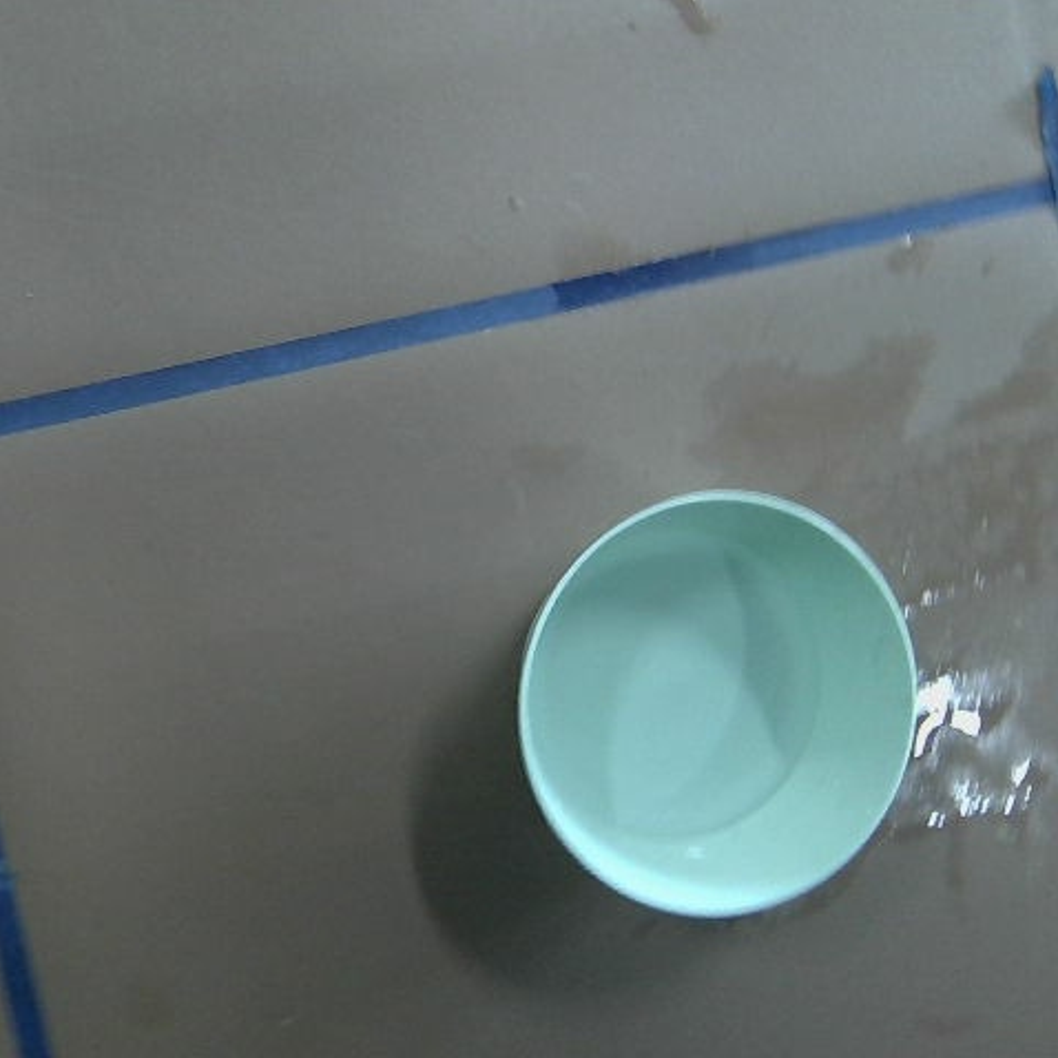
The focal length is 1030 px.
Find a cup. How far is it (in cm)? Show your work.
Location: (720, 691)
Endpoints: (717, 492), (717, 915)
Apparent size = 915 - 492 = 423 px
Real size: about 12.6 cm
Depth = focal length * real size / apparent size = 1030 * 12.6 / 423 = 30.7 cm
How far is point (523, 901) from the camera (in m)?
0.334
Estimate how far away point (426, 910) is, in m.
0.330
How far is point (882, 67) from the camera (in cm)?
34.6
